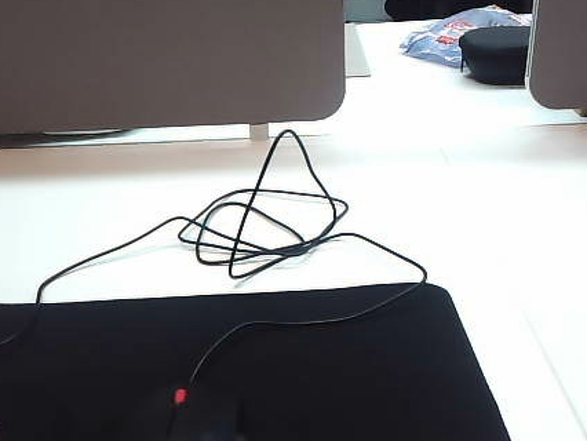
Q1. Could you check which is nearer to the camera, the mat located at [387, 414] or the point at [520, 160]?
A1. the mat located at [387, 414]

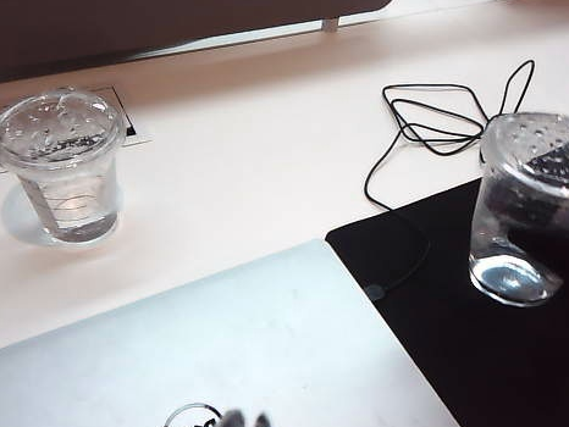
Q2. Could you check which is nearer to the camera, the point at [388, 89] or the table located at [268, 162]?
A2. the table located at [268, 162]

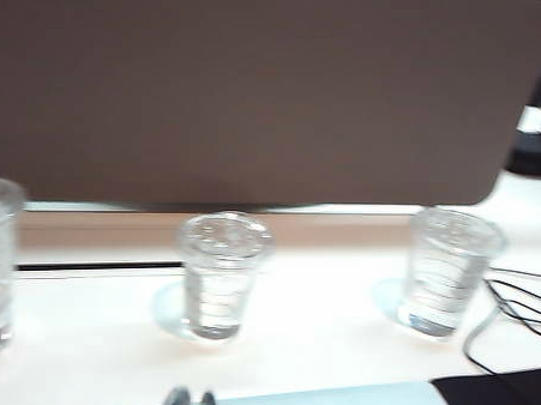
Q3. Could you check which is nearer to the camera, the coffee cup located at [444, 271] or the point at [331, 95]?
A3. the coffee cup located at [444, 271]

